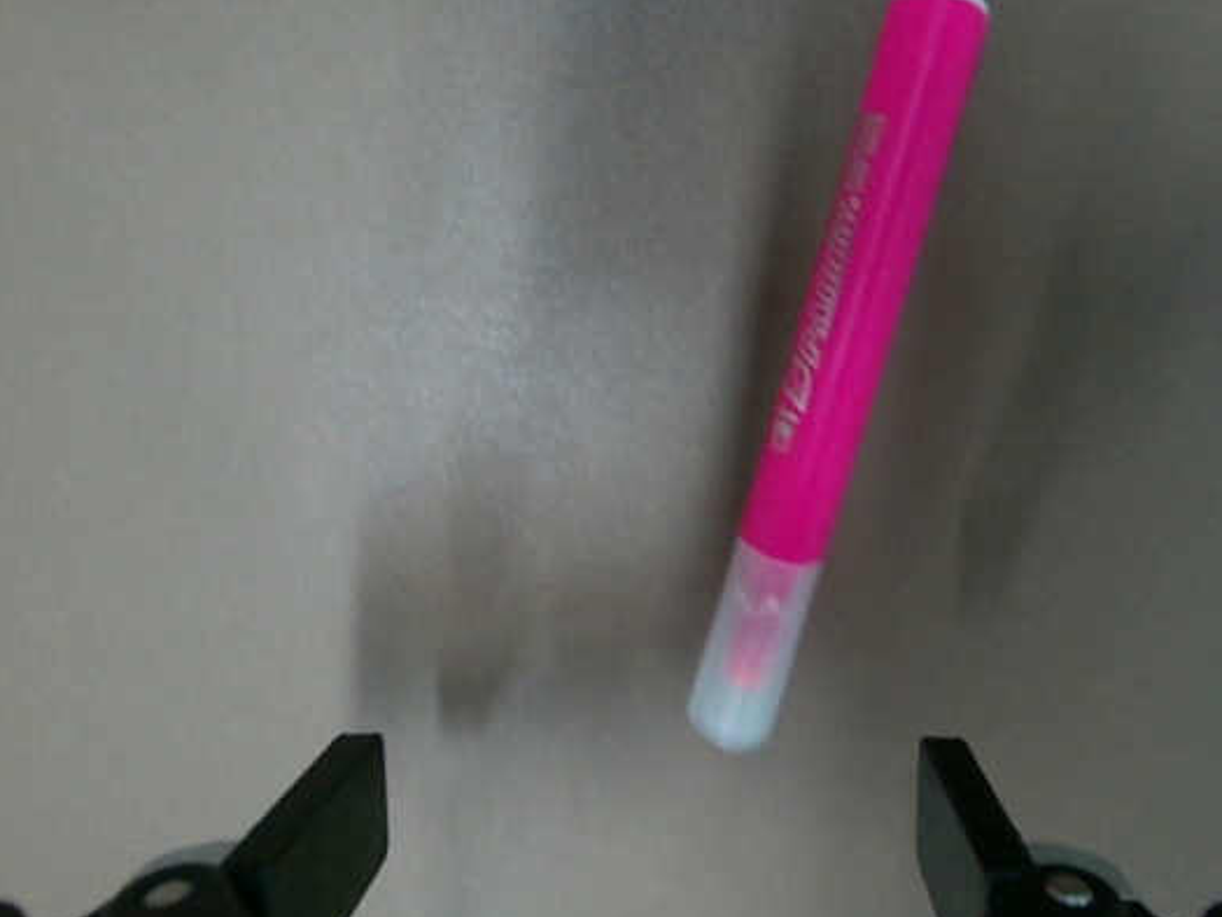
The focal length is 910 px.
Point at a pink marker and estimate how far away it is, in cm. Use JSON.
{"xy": [933, 26], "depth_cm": 12.4}
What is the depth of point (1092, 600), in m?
0.159
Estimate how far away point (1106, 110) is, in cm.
14.5
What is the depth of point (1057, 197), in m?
0.147
